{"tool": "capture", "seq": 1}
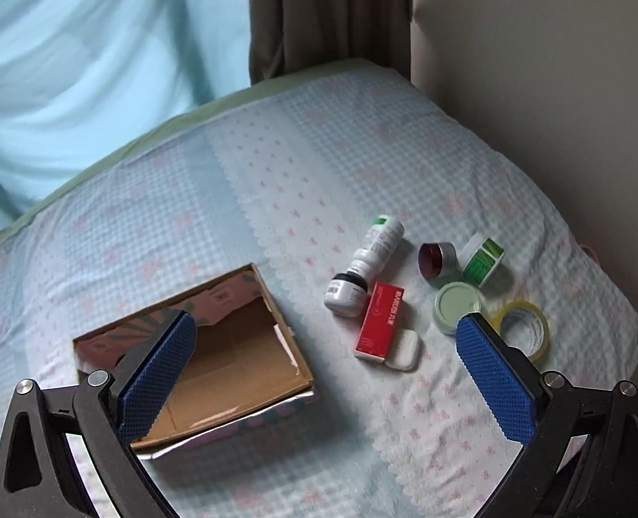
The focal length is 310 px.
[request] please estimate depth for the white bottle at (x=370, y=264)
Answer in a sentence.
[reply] In camera coordinates, the white bottle at (x=370, y=264) has a depth of 0.437 meters.
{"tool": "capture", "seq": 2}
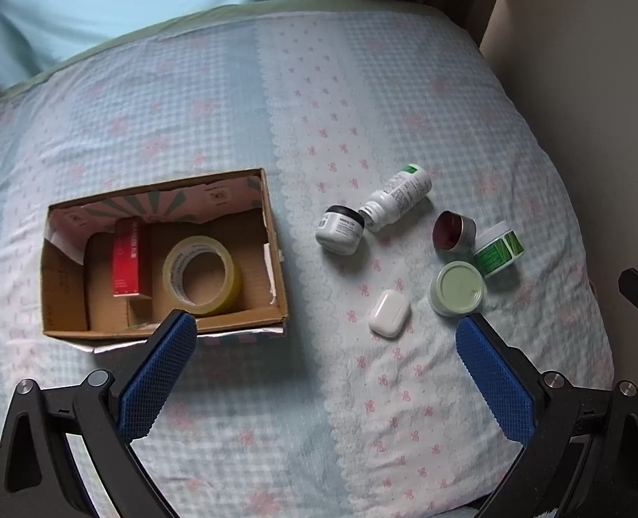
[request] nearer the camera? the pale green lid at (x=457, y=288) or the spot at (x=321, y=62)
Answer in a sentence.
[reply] Of the two, the pale green lid at (x=457, y=288) and the spot at (x=321, y=62), the one nearest the camera is the pale green lid at (x=457, y=288).
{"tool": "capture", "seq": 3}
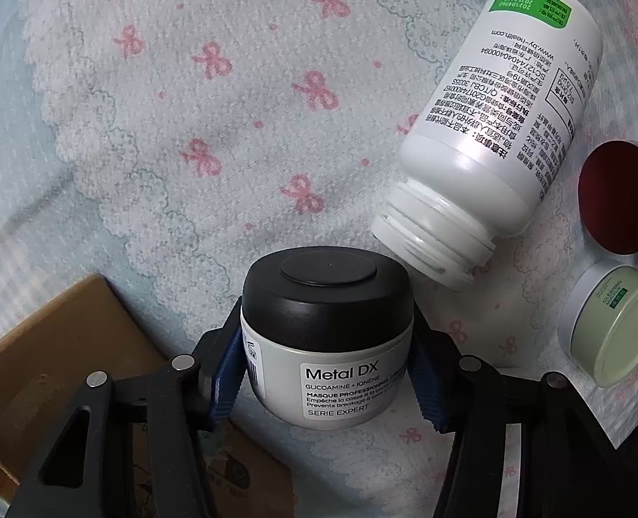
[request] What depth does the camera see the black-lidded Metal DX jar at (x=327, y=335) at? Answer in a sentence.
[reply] The camera is separated from the black-lidded Metal DX jar at (x=327, y=335) by 0.072 meters.
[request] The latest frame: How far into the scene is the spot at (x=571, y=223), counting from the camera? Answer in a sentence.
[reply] The estimated depth of the spot at (x=571, y=223) from the camera is 0.112 meters.
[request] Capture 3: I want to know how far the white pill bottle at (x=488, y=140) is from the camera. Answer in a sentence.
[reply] The z-distance from the camera to the white pill bottle at (x=488, y=140) is 0.063 meters.
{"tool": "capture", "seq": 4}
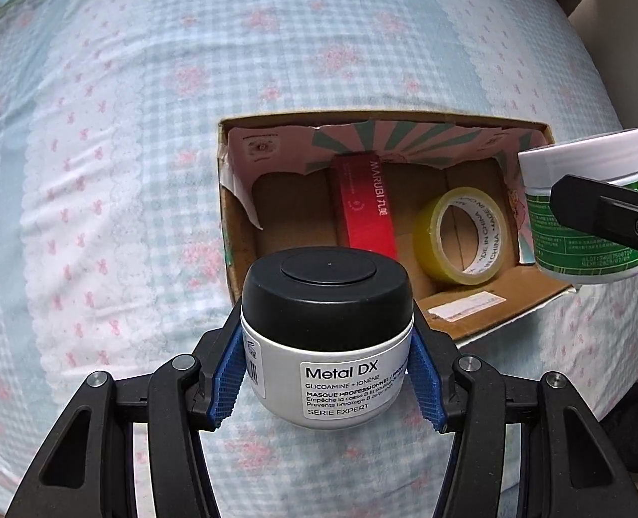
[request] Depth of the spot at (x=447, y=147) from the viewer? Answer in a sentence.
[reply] The depth of the spot at (x=447, y=147) is 0.257 meters.
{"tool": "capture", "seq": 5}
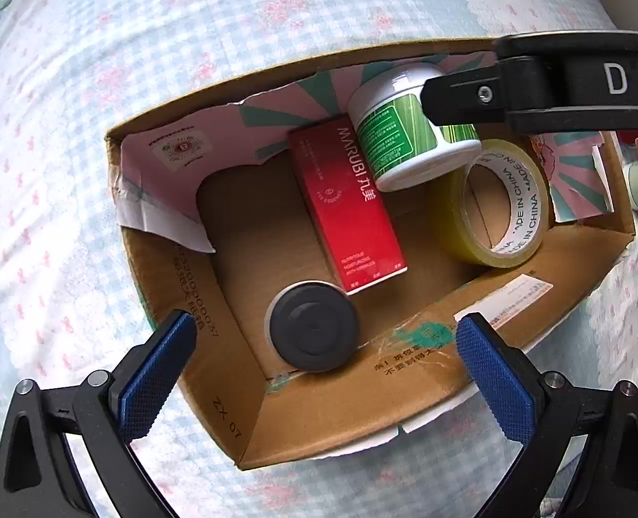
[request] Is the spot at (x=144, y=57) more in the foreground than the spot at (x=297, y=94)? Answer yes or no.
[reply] No.
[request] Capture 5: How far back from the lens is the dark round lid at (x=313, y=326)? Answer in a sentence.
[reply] The depth of the dark round lid at (x=313, y=326) is 0.171 meters.
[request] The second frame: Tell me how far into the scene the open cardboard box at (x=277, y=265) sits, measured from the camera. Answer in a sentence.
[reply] As far as I can tell, the open cardboard box at (x=277, y=265) is 0.300 meters from the camera.
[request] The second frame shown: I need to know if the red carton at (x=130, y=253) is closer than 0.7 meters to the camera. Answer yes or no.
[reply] Yes.
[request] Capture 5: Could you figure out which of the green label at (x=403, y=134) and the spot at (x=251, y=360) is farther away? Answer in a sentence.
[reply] In terms of distance to the camera, between the green label at (x=403, y=134) and the spot at (x=251, y=360) the larger belongs to the spot at (x=251, y=360).
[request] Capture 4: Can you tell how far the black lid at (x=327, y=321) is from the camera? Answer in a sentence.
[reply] The camera sees the black lid at (x=327, y=321) at a depth of 0.077 meters.
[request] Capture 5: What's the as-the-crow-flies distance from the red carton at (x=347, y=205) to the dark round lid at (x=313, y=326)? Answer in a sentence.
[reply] The 3D distance between the red carton at (x=347, y=205) and the dark round lid at (x=313, y=326) comes to 0.073 meters.
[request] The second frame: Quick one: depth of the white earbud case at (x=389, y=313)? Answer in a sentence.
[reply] The distance from the camera to the white earbud case at (x=389, y=313) is 0.377 meters.
